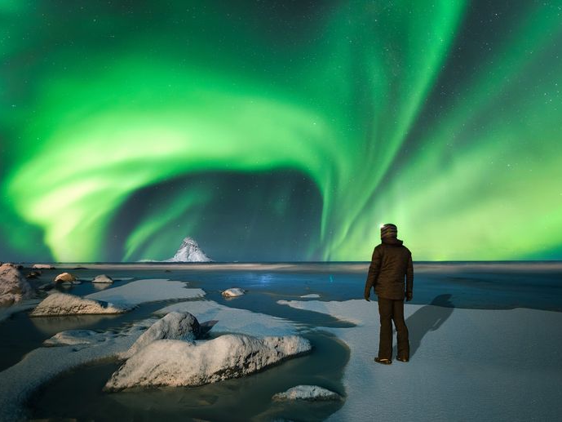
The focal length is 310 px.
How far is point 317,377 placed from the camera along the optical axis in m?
5.57

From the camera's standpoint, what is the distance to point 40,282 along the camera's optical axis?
2897cm

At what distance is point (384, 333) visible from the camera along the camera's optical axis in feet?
20.1

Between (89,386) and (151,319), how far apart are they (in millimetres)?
5819

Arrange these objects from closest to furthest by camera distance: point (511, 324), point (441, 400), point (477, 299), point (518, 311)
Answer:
1. point (441, 400)
2. point (511, 324)
3. point (518, 311)
4. point (477, 299)

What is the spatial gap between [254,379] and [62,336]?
5563 mm

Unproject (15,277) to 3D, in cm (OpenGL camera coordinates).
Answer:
(-1302, -331, -1544)

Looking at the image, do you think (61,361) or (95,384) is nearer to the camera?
(95,384)

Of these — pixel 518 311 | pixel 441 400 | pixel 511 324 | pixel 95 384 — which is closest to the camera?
pixel 441 400

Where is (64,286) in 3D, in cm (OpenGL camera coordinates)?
(-1766, -617, -2558)

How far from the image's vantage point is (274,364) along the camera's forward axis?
6.24 meters

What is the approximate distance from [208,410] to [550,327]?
1023cm

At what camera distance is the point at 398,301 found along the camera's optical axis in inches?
240

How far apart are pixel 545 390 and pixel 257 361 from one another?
15.6ft

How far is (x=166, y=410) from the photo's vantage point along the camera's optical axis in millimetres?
4366

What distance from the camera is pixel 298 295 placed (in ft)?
62.6

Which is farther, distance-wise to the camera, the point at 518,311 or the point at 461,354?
the point at 518,311

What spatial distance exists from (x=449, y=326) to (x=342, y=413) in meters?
6.84

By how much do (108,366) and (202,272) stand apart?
51.8 meters

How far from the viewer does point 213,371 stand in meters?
5.45

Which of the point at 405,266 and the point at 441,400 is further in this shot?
the point at 405,266

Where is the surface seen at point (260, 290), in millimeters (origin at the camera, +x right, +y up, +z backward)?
(-1404, -5634, -21676)

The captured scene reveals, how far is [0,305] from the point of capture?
45.5 ft
